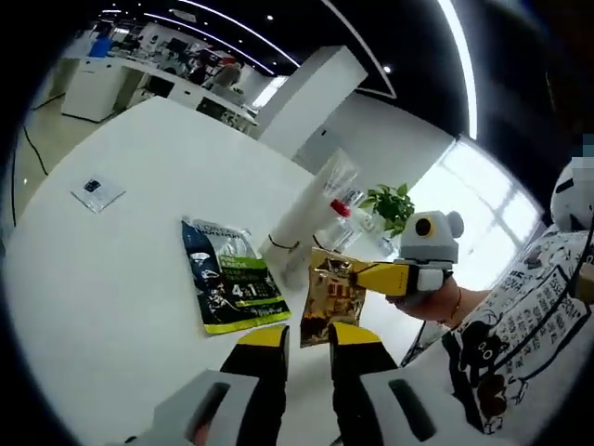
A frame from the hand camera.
What is the distance between the camera and the spot at (x=328, y=394)? Tell me briefly.
Answer:
Approximately 164 mm.
What is the distance between the camera and the spot at (x=272, y=115)? Tell me briefly.
Answer:
Approximately 2273 mm.
What is the distance between the camera and the spot at (x=277, y=137)? Tell me briefly.
Answer:
Approximately 2456 mm.
What is the distance between the camera and the spot at (x=372, y=268)? Tell me briefly.
Answer:
Approximately 144 mm.
What is the distance between the camera and the spot at (x=454, y=322)? Tell me briefly.
Answer:
Approximately 205 mm.
What is the distance between the camera and the spot at (x=401, y=225)? Tell me briefly.
Answer:
Approximately 1048 mm.
Measure how far the spot at (x=454, y=322) and the spot at (x=272, y=115) are from each other. Answer in a sentence.
Answer:
That's roughly 2785 mm.
What depth does the camera see the spot at (x=284, y=232) at? Answer in a sentence.
Answer:
The camera is 267 mm from the spot at (x=284, y=232).
